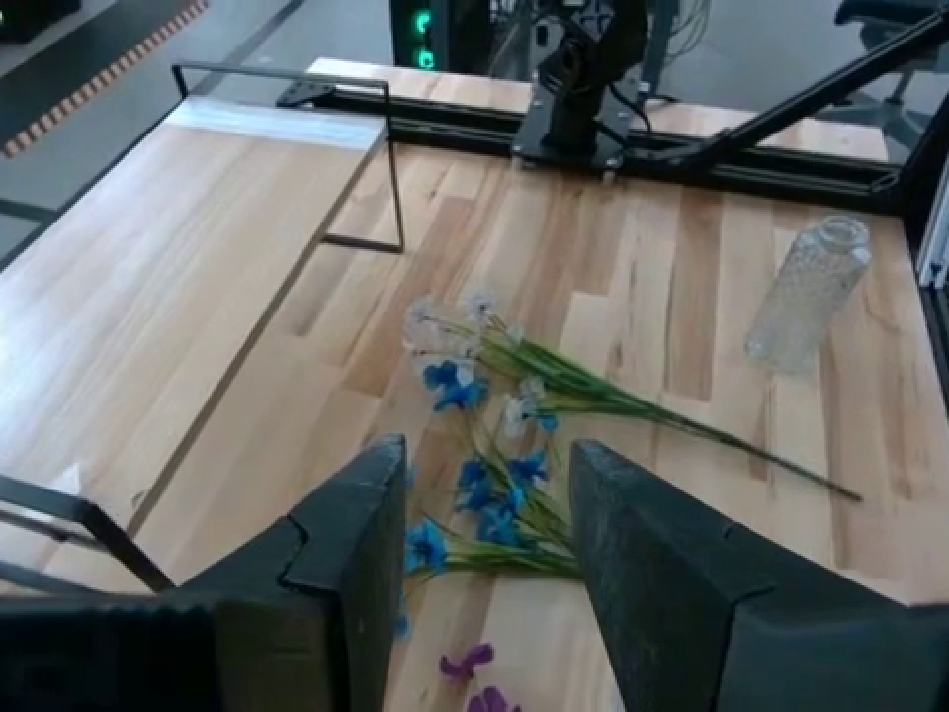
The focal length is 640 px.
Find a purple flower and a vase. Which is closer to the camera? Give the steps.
Purple flower: pixel (481, 653), depth: about 38.8 cm
Vase: pixel (827, 258), depth: about 46.5 cm
Comparison: 38.8 < 46.5
Answer: purple flower
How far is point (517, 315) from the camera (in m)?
0.598
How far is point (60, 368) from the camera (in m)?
0.378
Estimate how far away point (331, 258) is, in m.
0.659
